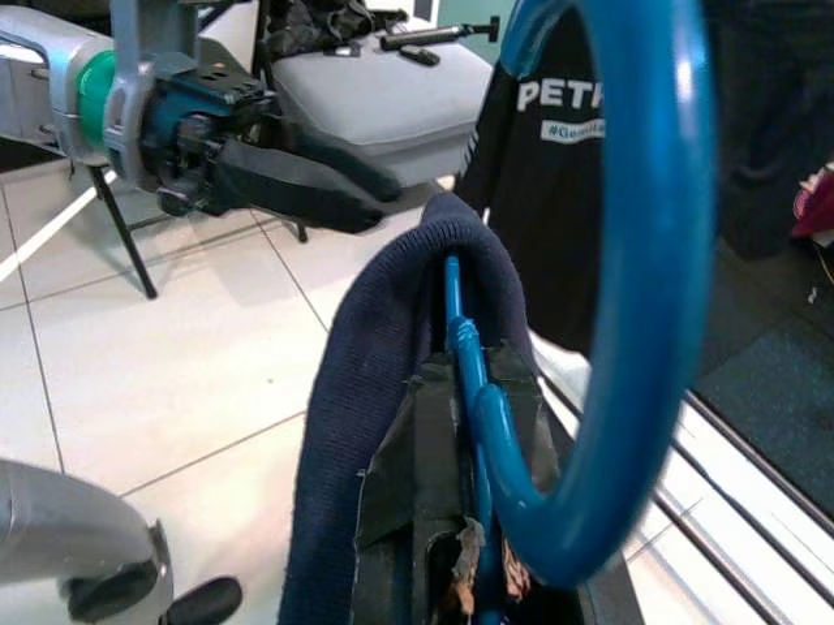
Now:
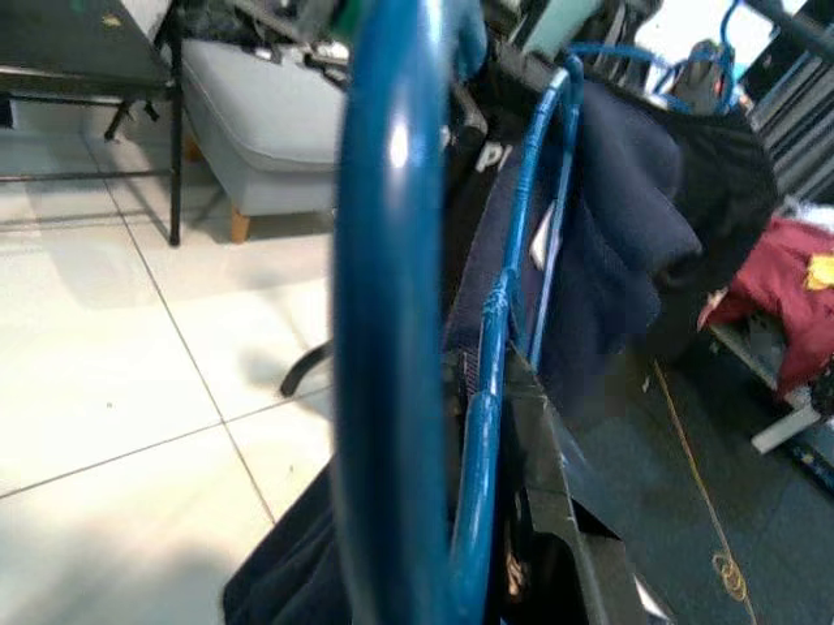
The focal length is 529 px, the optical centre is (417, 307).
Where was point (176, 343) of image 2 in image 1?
[316, 324]
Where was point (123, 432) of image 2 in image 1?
[285, 402]
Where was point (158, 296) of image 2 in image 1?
[297, 287]
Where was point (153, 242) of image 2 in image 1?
[286, 243]
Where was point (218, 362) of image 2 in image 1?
hidden
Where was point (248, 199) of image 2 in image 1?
hidden
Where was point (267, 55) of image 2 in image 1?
[347, 51]
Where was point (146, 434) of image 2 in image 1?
[303, 402]
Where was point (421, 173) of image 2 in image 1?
moved
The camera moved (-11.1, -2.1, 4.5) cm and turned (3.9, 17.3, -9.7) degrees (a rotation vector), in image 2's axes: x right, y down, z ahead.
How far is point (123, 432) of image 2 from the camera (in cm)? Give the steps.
Same point in image 1: (285, 402)
Lens distortion: small
Without the rotation = (285, 402) rotated by (-3.9, -17.3, 9.7) degrees = (72, 414)
Shift in x = 72 - 123 = -51 px
Pixels from centre = 72 - 417 = -345 px
Depth = (focal length · move right - pixels from centre · move ahead) / shift = (529 · (-11.1) - (-345) · 4.5) / (-51) = (-5871.9 - (-1552.5)) / (-51) = -4319.4 / (-51) = 84.7 cm
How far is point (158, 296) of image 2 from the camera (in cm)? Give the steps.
Same point in image 1: (297, 287)
Lens distortion: small
Without the rotation = (297, 287) rotated by (-3.9, -17.3, 9.7) degrees = (115, 286)
Shift in x = 115 - 158 = -43 px
Pixels from centre = 115 - 417 = -302 px
Depth = (focal length · move right - pixels from centre · move ahead) / shift = (529 · (-11.1) - (-302) · 4.5) / (-43) = (-5871.9 - (-1359)) / (-43) = -4512.9 / (-43) = 105.0 cm
